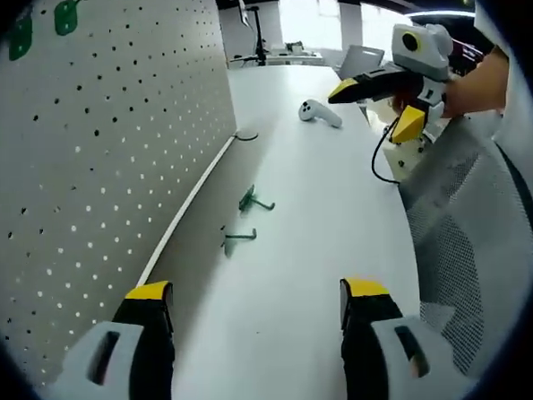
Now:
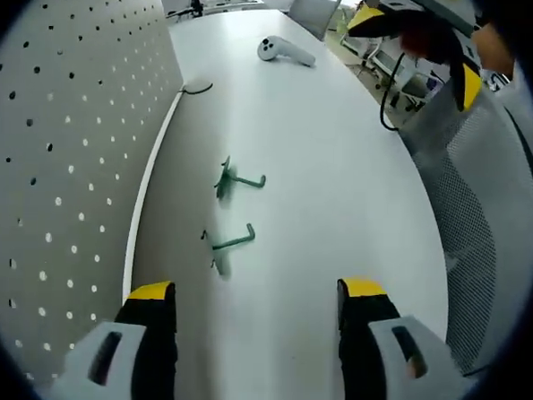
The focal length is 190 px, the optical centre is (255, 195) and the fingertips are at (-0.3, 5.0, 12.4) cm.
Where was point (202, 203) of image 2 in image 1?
[227, 210]
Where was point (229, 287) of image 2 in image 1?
[228, 263]
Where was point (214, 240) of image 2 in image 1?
[228, 232]
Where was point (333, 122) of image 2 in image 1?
[340, 174]
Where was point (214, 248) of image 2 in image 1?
[226, 236]
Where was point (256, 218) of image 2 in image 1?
[261, 227]
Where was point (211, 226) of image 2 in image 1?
[229, 225]
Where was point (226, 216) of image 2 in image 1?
[241, 222]
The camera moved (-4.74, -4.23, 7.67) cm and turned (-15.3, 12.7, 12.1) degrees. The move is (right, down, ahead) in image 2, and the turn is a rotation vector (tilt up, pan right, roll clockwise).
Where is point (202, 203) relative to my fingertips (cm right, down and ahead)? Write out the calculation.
Same point in image 1: (227, 210)
Lens distortion: small
With the camera's turn undone = (227, 210) rotated by (15.3, -12.7, -12.1) degrees = (180, 169)
Disparity in y = 169 − 203 = -34 px
Pixels from centre = 169 − 195 = -26 px
Depth = (focal length × move down − pixels from centre × move ahead) / disparity = (190 × (-4.23) − (-26) × 7.67) / (-34) = (-803.7 − (-199.42)) / (-34) = -604.28 / (-34) = 17.8 cm
Right of the camera = (x − centre x) × depth / focal length = (202 − 255) × 17.8 / 190 = -5.0 cm
Down from the camera = (y − centre y) × depth / focal length = (203 − 195) × 17.8 / 190 = 0.7 cm
From the fingertips = (right, down, depth) − fingertips = (-5.0, 0.7, 17.8) − (-0.3, 5.0, 12.4) = (-4.7, -4.3, 5.4) cm
Between the fingers? no
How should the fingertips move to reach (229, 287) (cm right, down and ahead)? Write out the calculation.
Same point in image 1: (228, 263)
Lens distortion: small
With the camera's turn undone = (228, 263) rotated by (15.3, -12.7, -12.1) degrees = (196, 220)
Disparity in y = 220 − 287 = -67 px
Pixels from centre = 220 − 195 = 25 px
Depth = (focal length × move down − pixels from centre × move ahead) / disparity = (190 × (-4.23) − 25 × 7.67) / (-67) = (-803.7 − 191.75) / (-67) = -995.45 / (-67) = 14.9 cm
Right of the camera ≈ -2.2 cm
Down from the camera ≈ 8.0 cm
From the fingertips = (right, down, depth) − fingertips = (-2.2, 8.0, 14.9) − (-0.3, 5.0, 12.4) = (-1.9, 3.0, 2.5) cm
Between the fingers? no
